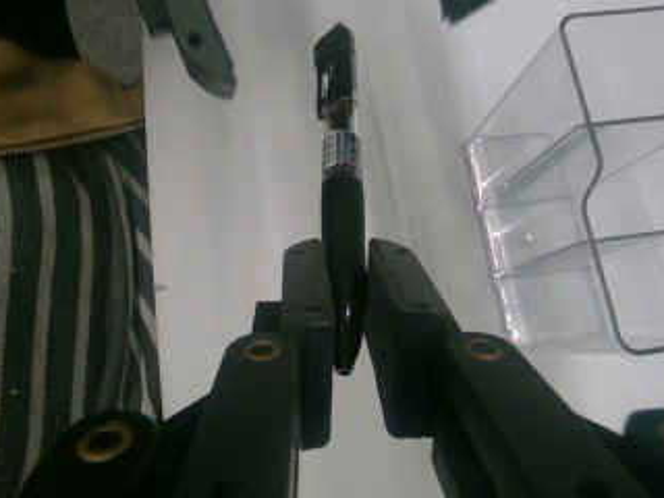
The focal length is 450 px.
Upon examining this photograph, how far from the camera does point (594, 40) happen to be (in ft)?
0.625

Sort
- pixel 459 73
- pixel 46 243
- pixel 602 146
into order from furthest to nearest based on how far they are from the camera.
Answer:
pixel 459 73, pixel 46 243, pixel 602 146

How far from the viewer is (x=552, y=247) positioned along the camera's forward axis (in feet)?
0.651

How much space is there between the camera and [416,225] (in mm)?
261

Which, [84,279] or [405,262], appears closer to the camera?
[405,262]

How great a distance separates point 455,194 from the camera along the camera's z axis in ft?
0.883

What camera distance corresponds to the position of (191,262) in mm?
242

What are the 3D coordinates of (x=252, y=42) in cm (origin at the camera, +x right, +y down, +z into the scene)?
(-5.0, -12.9, 27.7)

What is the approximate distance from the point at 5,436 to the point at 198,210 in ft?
0.475

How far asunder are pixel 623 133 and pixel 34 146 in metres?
0.289

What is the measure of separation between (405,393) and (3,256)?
22.2 cm

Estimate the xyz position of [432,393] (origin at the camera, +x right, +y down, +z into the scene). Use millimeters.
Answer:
(16, 24, 75)

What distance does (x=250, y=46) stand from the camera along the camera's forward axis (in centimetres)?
27.6

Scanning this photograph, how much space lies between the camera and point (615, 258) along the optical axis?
268 mm

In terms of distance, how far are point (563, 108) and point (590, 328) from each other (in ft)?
0.281

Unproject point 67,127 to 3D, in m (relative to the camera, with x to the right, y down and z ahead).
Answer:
(-0.163, -0.075, 0.265)

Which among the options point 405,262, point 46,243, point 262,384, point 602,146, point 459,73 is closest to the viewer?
point 262,384

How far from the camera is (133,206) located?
297 mm

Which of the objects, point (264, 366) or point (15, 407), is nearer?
point (264, 366)

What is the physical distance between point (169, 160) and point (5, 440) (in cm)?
16.4

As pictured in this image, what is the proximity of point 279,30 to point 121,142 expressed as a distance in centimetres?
13.6

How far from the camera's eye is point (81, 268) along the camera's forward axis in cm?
24.4

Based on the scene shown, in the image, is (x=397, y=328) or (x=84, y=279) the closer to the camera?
(x=397, y=328)
